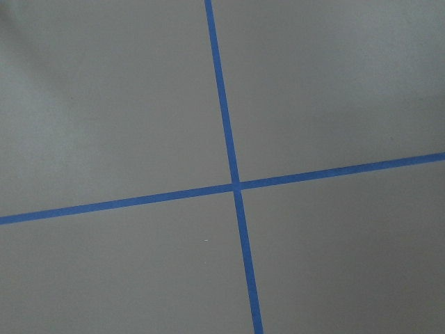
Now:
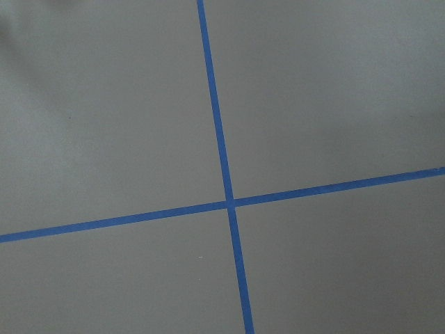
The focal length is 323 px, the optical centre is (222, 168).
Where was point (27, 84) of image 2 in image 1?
[28, 64]
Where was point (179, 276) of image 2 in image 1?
[183, 259]
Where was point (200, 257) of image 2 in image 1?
[205, 240]
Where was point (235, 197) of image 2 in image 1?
[241, 180]
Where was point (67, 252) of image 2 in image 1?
[69, 235]
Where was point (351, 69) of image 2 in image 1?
[361, 52]
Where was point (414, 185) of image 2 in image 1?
[424, 169]
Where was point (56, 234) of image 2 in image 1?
[58, 216]
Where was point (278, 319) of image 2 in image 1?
[285, 303]
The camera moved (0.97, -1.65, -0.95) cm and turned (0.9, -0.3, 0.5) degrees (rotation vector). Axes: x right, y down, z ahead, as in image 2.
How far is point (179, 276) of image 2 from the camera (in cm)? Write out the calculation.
In image 1: (183, 259)
Lens distortion: small
Without the rotation = (183, 259) rotated by (-0.9, 0.3, -0.5) degrees = (185, 265)
Disparity in y = 265 - 276 = -11 px
Pixels from centre = 265 - 168 = 97 px
Depth = (focal length * move down - pixels from centre * move ahead) / disparity = (323 * (-1.65) - 97 * (-0.95)) / (-11) = (-532.95 - (-92.15)) / (-11) = -440.8 / (-11) = 40.1 cm
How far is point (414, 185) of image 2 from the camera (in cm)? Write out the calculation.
In image 1: (424, 169)
Lens distortion: small
Without the rotation = (424, 169) rotated by (-0.9, 0.3, -0.5) degrees = (426, 172)
Disparity in y = 172 - 185 = -13 px
Pixels from centre = 172 - 168 = 4 px
Depth = (focal length * move down - pixels from centre * move ahead) / disparity = (323 * (-1.65) - 4 * (-0.95)) / (-13) = (-532.95 - (-3.8)) / (-13) = -529.15 / (-13) = 40.7 cm
